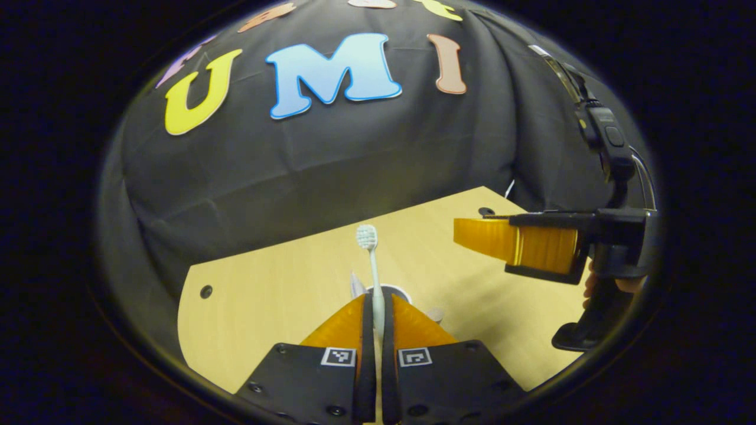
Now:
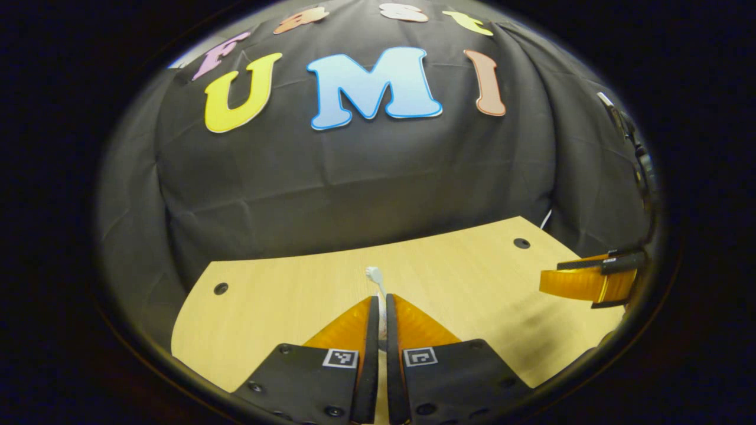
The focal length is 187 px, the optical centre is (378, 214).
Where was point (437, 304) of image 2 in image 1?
[413, 275]
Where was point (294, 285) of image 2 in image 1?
[275, 275]
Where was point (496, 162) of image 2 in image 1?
[456, 138]
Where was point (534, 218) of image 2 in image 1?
[498, 187]
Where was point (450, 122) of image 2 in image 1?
[411, 102]
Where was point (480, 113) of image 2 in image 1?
[440, 92]
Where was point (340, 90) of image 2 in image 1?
[299, 78]
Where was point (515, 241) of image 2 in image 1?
[480, 210]
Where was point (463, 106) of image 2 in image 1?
[423, 86]
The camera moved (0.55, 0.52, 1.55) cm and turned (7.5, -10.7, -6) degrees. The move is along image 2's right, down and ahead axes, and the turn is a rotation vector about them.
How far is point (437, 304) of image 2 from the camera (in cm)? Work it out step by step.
Match in image 1: (413, 275)
Lens distortion: too large to triangulate
Estimated depth ≈ 29.8 cm
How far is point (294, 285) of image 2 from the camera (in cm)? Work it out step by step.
Match in image 1: (275, 275)
Lens distortion: too large to triangulate
Estimated depth ≈ 36.5 cm
